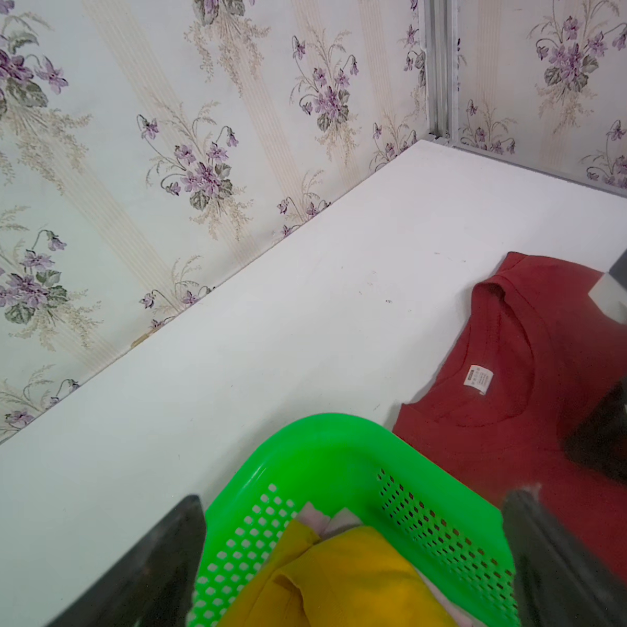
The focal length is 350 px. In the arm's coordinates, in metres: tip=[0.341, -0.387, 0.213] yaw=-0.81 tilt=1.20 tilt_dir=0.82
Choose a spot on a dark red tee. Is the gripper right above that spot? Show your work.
Dark red tee: pixel (557, 351)
Spot straight below the gripper: (405, 585)
Error right in the picture ≈ 0.157 m
Error up in the picture ≈ 0.164 m
Picture right, in the arm's axes = (cos(yaw), sin(yaw)) = (cos(-0.81), sin(-0.81)) = (0.689, -0.724)
Picture up, in the arm's axes = (-sin(yaw), cos(yaw)) = (0.724, 0.689)
Move = error right · picture right + error up · picture up = 0.157 · (0.689, -0.724) + 0.164 · (0.724, 0.689) = (0.227, -0.001) m
Goal = tip + move = (0.341, -0.387) + (0.227, -0.001) = (0.568, -0.388) m
Length of the move = √(0.227² + (-0.001)²) = 0.227 m
Lined up (within 0.02 m)? 0.227 ≥ 0.02, so no
